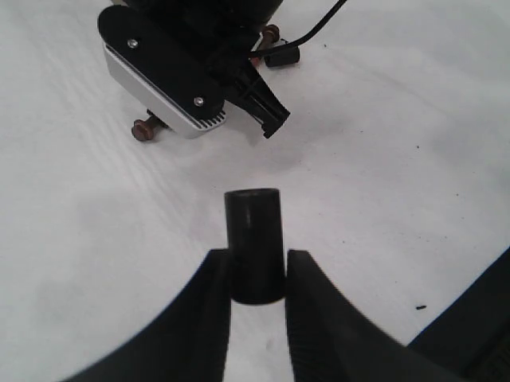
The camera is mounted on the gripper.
Q1. Report the longest visible dimension of the matt black cylindrical sleeve.
(A) 1.3 inches (B) 0.8 inches (C) 0.5 inches
A1. (A) 1.3 inches

Q2. How wide does the hand have to open to take the matt black cylindrical sleeve?
(A) 2.5 inches (B) 0.7 inches (C) 4.7 inches (D) 1.3 inches
A2. (B) 0.7 inches

Q3. Work out how far the matt black cylindrical sleeve is from the camera's viewpoint.
(A) 4.6 inches (B) 8.7 inches (C) 2.4 inches (D) 16.6 inches
A3. (A) 4.6 inches

